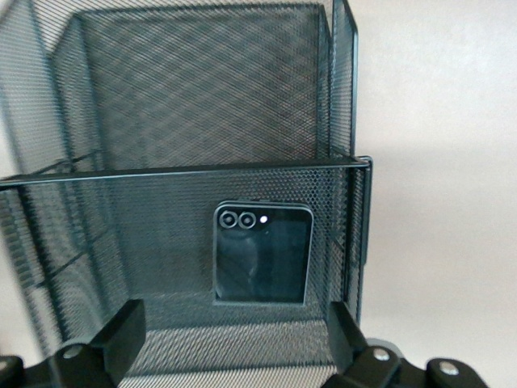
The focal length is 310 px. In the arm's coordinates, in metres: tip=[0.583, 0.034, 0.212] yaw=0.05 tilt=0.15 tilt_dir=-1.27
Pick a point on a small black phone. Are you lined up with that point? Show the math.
Small black phone: pixel (261, 238)
Going straight down, the gripper lands at: (241, 251)
Error right in the picture: about 0.015 m
Error up in the picture: about 0.011 m
Picture right, in the arm's axes = (cos(yaw), sin(yaw)) = (cos(0.05), sin(0.05)) = (0.999, 0.050)
Picture up, in the arm's axes = (-sin(yaw), cos(yaw)) = (-0.050, 0.999)
Move = error right * picture right + error up * picture up = 0.015 * (0.999, 0.050) + 0.011 * (-0.050, 0.999) = (0.014, 0.012) m
Target = tip + move = (0.583, 0.034) + (0.014, 0.012) = (0.597, 0.046) m
Distance to move = sqrt(0.014^2 + 0.012^2) = 0.018 m
Lined up (within 0.02 m)? 0.018 < 0.02, so yes
